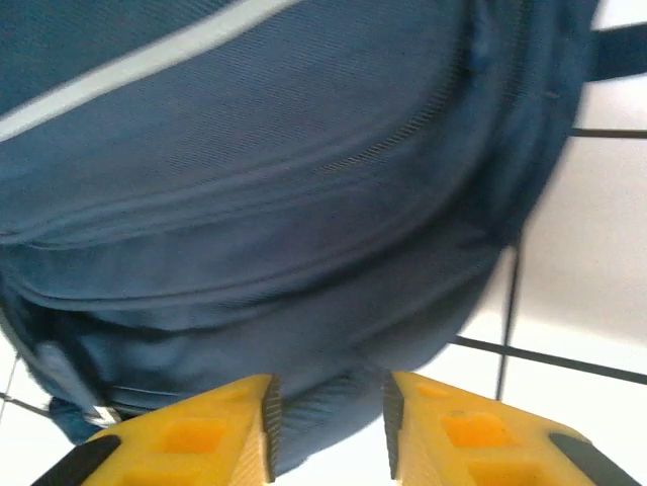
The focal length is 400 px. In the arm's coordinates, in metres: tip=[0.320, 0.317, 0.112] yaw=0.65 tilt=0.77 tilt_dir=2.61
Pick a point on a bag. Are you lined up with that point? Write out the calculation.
Bag: pixel (324, 415)
Where the gripper would land if lowered straight down: (405, 368)
Offset right in the picture ≈ -0.024 m
Offset up in the picture ≈ -0.015 m
Picture right, in the arm's axes = (cos(yaw), sin(yaw)) = (cos(0.65), sin(0.65)) = (0.796, 0.605)
Picture up, in the arm's axes = (-sin(yaw), cos(yaw)) = (-0.605, 0.796)
Move = offset right * picture right + offset up * picture up = -0.024 * (0.796, 0.605) + (-0.015) * (-0.605, 0.796) = (-0.010, -0.026) m
Target = tip + move = (0.320, 0.317) + (-0.010, -0.026) = (0.310, 0.291) m
Length of the move = sqrt((-0.010)^2 + (-0.026)^2) = 0.028 m
Lined up (within 0.02 m)? 0.028 >= 0.02, so no
